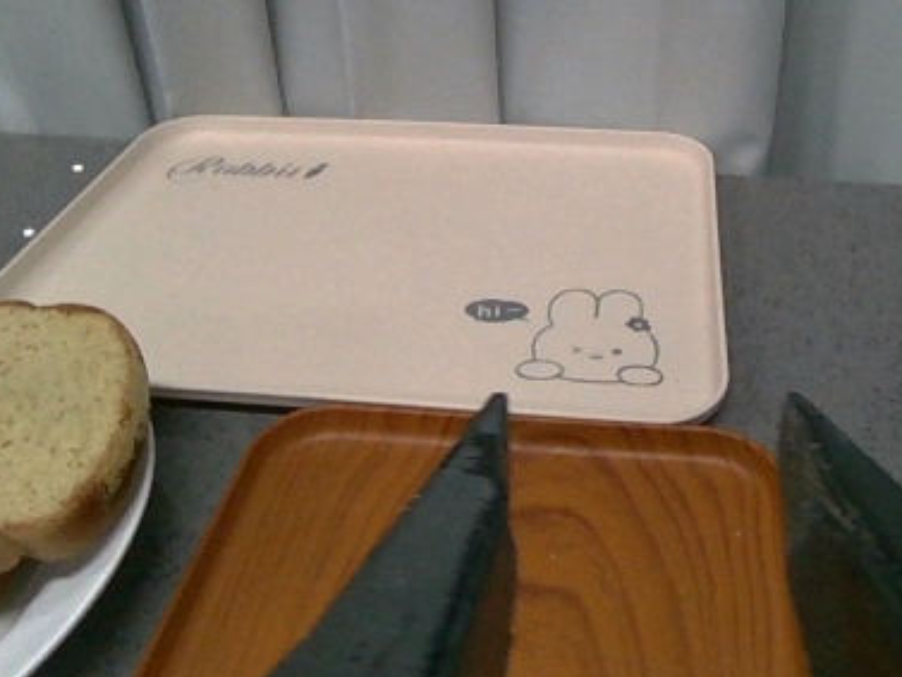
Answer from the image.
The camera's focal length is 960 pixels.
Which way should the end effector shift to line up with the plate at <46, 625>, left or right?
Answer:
Left.
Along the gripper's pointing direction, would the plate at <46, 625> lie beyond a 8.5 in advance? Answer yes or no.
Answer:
No.
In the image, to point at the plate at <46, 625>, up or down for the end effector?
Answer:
Down.
